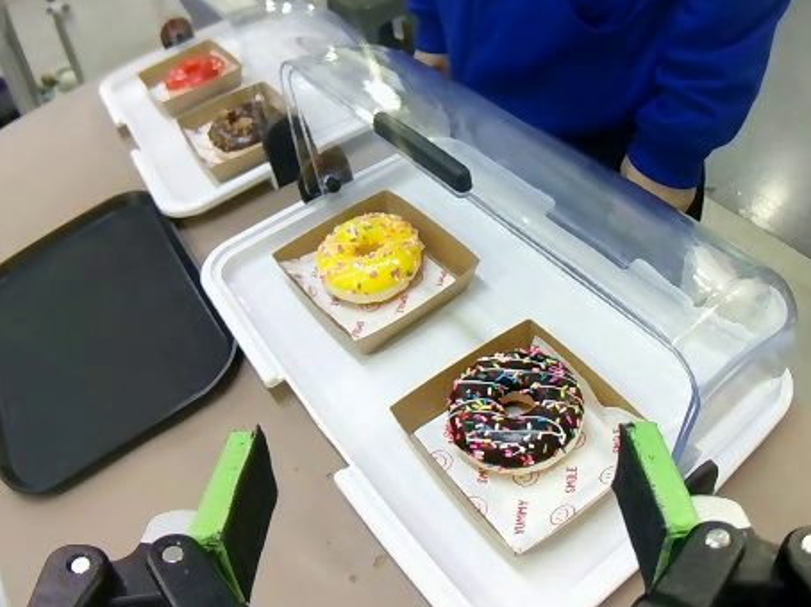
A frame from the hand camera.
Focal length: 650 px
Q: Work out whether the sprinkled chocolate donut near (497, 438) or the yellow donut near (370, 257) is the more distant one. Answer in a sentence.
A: Of the sprinkled chocolate donut near (497, 438) and the yellow donut near (370, 257), the more remote from the camera is the yellow donut.
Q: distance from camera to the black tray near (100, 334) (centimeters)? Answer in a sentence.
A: The distance between the lens and the black tray near (100, 334) is 54.2 cm.
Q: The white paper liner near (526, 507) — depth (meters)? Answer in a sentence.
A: Along the camera's viewing axis, the white paper liner near (526, 507) is 0.404 m out.
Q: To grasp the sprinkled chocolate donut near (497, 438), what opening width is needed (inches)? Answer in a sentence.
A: The width of the sprinkled chocolate donut near (497, 438) is 3.6 in.
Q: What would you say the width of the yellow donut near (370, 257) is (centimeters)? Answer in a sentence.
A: To grasp the yellow donut near (370, 257), the gripper must open about 9.1 cm.
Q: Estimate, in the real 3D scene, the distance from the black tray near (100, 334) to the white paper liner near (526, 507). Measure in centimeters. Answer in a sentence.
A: From the black tray near (100, 334) to the white paper liner near (526, 507) it is 42.9 cm.
